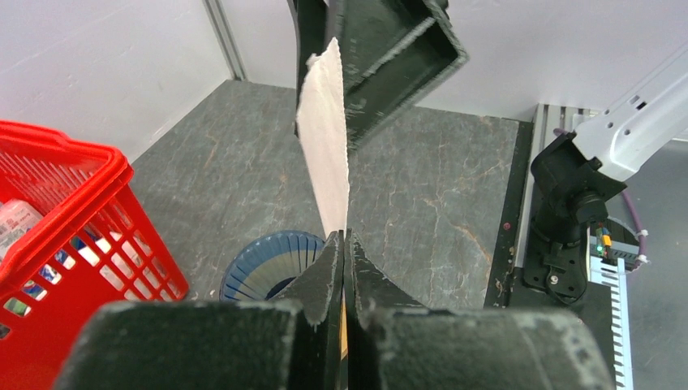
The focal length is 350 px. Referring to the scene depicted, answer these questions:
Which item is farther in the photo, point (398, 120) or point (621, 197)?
point (398, 120)

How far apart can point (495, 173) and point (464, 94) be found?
8.94 inches

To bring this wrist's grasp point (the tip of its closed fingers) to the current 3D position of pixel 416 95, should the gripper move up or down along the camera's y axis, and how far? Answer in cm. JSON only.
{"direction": "up", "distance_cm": 6.5}

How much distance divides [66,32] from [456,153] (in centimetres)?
68.7

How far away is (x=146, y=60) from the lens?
2.315 ft

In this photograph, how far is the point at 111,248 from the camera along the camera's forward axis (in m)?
0.351

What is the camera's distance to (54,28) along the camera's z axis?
557 millimetres

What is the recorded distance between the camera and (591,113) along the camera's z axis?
651 mm

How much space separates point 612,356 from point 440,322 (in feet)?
1.566

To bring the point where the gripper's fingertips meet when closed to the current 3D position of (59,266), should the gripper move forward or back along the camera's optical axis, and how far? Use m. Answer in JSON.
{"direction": "forward", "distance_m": 0.154}

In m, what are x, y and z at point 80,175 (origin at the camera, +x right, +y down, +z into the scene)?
(-0.294, -0.023, 0.380)

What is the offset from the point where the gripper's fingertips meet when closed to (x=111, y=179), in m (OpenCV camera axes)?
(-0.218, -0.034, 0.171)

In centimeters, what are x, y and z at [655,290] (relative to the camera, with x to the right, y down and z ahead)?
(37.5, 11.6, 42.5)

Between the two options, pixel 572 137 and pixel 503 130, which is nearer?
pixel 572 137

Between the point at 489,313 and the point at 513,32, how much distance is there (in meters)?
0.700

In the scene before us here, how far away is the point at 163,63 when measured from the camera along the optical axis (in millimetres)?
740

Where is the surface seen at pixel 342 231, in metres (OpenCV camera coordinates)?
(-0.003, 0.014, 0.138)

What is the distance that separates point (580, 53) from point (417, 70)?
594 mm

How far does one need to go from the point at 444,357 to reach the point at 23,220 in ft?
2.120

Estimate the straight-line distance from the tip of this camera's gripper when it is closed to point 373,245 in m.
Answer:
0.374

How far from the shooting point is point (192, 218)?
59.6 cm

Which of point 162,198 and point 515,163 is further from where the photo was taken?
point 162,198

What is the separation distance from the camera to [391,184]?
595 millimetres

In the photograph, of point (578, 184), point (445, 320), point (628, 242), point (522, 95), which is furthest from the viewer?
point (522, 95)

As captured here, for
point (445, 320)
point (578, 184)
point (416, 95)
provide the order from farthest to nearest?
point (578, 184), point (416, 95), point (445, 320)

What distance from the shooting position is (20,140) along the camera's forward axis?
38.0cm

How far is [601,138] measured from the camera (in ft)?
1.196
